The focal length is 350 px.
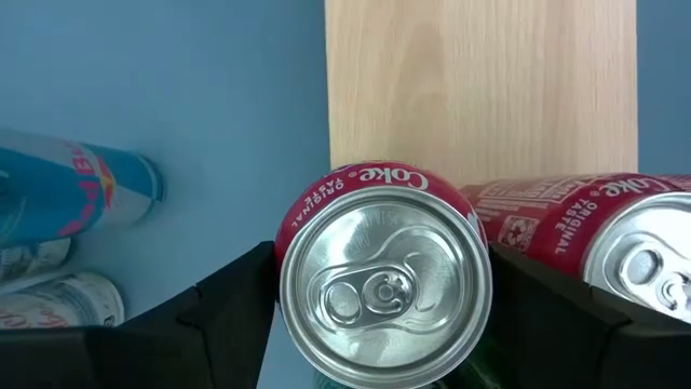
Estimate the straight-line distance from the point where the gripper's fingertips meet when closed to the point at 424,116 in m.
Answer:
0.13

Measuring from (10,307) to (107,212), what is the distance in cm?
6.2

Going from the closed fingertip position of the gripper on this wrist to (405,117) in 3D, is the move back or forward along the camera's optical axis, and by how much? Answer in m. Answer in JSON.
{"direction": "forward", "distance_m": 0.101}

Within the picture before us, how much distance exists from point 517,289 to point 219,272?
7.3 centimetres

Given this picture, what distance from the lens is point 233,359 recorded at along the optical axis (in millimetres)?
73

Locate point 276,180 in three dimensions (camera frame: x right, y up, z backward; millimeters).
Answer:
(-52, 12, -254)

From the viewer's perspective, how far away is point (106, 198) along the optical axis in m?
0.19

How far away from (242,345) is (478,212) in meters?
0.11

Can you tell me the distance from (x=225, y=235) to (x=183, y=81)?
0.11 m

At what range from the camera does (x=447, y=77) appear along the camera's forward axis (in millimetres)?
212

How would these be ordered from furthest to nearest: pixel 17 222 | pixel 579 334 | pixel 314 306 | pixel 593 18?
pixel 593 18 > pixel 17 222 > pixel 314 306 > pixel 579 334

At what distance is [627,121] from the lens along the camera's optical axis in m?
0.22

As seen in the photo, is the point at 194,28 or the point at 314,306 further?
the point at 194,28

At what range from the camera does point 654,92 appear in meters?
0.26

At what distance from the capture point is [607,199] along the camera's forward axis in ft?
0.32

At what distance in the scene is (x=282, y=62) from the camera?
251 millimetres

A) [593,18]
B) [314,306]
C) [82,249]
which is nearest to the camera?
[314,306]

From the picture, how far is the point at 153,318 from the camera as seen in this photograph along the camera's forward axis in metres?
0.06

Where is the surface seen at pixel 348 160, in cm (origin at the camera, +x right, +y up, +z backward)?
(0.0, 2.2, -21.0)

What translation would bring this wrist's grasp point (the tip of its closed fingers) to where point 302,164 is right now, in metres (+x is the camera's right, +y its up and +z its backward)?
(-0.043, 0.042, -0.145)

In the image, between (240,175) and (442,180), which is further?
(240,175)

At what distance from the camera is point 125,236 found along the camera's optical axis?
0.814 ft

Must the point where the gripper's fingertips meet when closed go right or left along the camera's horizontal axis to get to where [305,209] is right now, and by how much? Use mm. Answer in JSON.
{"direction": "left", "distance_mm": 21}

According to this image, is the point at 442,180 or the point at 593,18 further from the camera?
the point at 593,18

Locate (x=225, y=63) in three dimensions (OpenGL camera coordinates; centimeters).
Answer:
(-8.8, 9.6, -24.9)

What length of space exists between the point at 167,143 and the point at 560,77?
0.872ft
